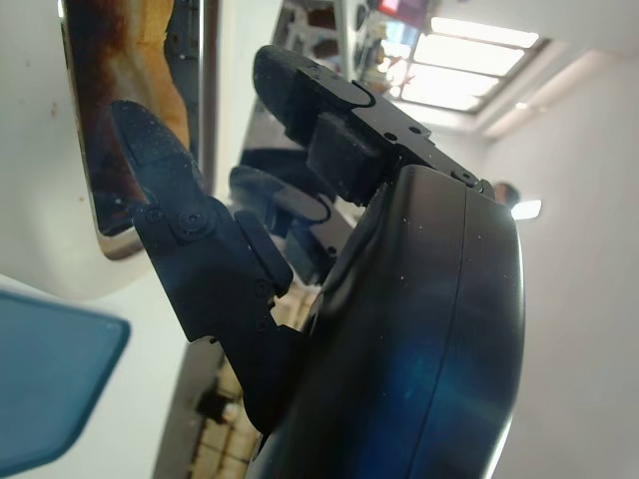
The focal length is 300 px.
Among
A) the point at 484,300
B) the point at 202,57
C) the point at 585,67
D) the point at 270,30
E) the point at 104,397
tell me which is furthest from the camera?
the point at 585,67

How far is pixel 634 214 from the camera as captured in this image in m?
1.738

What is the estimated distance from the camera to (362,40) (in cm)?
108.9

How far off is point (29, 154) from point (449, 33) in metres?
3.005

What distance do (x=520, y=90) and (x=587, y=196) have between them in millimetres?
1108

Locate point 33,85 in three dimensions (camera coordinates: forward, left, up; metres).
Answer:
(0.083, 0.078, 0.042)

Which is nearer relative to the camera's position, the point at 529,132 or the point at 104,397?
the point at 104,397

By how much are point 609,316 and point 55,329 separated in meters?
2.522

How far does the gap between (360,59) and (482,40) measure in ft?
6.219

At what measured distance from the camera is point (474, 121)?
3.144 meters

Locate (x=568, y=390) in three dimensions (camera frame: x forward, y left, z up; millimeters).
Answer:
(1863, -1626, -981)

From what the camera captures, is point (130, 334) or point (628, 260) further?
point (628, 260)

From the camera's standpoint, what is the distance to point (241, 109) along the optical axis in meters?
0.529

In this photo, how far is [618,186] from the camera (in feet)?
6.113

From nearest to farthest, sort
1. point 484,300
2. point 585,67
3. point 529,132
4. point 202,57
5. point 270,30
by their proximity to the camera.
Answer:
point 484,300 < point 202,57 < point 270,30 < point 585,67 < point 529,132

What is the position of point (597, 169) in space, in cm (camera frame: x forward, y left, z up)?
(202.0, -195.8, 45.6)

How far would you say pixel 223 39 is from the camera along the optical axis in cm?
16.1

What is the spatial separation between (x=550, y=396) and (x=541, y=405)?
9.8 centimetres

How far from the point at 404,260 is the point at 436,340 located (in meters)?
0.016

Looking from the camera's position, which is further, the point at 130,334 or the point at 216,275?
the point at 130,334

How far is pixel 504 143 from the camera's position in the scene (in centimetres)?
301.1

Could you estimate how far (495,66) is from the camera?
2562 mm

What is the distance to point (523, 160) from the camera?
2.708 metres
